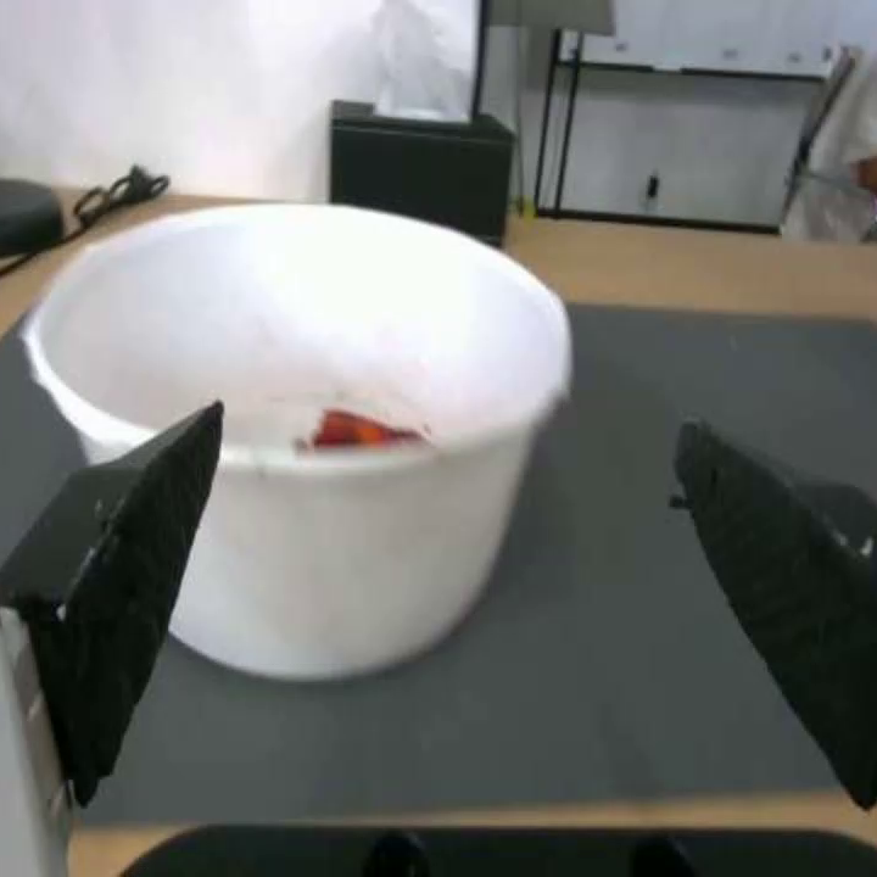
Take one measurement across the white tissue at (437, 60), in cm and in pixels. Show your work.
Real span ≈ 9.8 cm
Opposite edges: (383, 60), (475, 60)
Span in the image = 475 − 383 = 92 px
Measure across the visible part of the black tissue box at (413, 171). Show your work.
Real span ≈ 19.3 cm
Opposite edges: (331, 164), (509, 181)
Span in the image = √((509 − 331)² + (181 − 164)²) = 179 px
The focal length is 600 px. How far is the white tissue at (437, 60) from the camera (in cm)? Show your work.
Distance from the camera = focal length × real span ÷ span in the image = 600 × 9.8 ÷ 92 = 63.9 cm
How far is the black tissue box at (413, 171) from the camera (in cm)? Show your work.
Distance from the camera = focal length × real span ÷ span in the image = 600 × 19.3 ÷ 179 = 64.7 cm
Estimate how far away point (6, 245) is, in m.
0.529
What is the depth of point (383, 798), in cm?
20.4
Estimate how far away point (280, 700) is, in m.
0.228
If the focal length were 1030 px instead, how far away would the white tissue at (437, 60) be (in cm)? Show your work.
Distance from the camera = focal length × real span ÷ span in the image = 1030 × 9.8 ÷ 92 = 109.7 cm
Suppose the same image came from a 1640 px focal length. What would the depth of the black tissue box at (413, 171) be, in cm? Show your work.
Distance from the camera = focal length × real span ÷ span in the image = 1640 × 19.3 ÷ 179 = 176.8 cm
